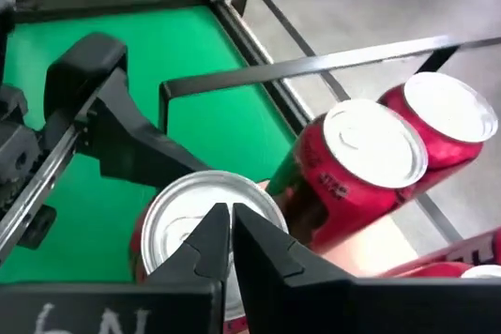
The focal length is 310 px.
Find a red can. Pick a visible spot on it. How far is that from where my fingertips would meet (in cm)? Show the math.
Where the fingertips would meet: at (236, 219), depth ≈ 10.9 cm
Red can: at (445, 109), depth ≈ 17.4 cm
Ahead = object depth − fingertip depth = 17.4 − 10.9 = 6.5 cm
Right of the fingertips ≈ 12.8 cm
Down from the fingertips ≈ -5.2 cm
Distance = √(ahead² + right² + down²) = √(6.5² + 12.8² + (-5.2)²) = 15.3 cm
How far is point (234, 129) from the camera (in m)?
0.36
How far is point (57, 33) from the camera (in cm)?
41.1
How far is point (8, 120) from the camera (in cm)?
12.0
